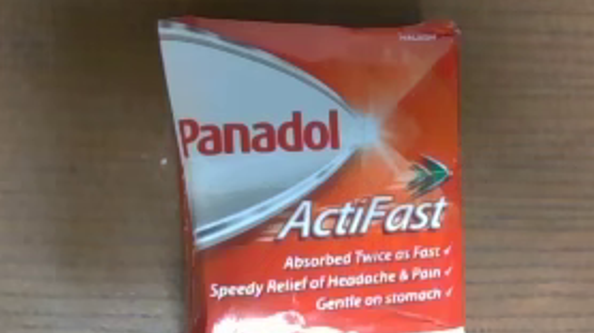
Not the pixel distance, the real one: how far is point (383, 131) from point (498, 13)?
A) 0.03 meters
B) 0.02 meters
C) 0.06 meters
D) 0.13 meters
C) 0.06 meters
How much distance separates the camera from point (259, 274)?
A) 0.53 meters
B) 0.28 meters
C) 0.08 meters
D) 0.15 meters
D) 0.15 meters
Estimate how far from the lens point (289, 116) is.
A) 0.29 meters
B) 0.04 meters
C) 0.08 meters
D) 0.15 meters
D) 0.15 meters
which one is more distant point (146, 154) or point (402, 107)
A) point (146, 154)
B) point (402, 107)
A) point (146, 154)
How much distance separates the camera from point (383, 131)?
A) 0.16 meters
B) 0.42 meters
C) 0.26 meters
A) 0.16 meters
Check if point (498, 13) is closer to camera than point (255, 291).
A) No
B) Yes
A) No
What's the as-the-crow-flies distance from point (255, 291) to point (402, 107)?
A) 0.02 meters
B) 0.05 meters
B) 0.05 meters
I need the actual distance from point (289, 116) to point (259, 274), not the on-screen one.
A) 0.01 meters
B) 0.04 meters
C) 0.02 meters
B) 0.04 meters
